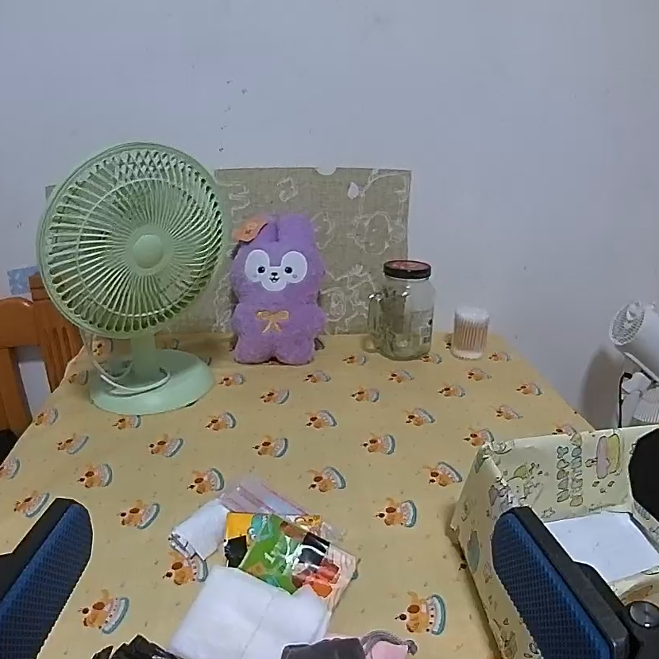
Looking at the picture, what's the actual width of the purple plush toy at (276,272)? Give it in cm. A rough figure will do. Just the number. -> 13
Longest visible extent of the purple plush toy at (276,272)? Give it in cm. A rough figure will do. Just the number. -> 22
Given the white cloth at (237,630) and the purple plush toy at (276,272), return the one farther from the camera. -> purple plush toy
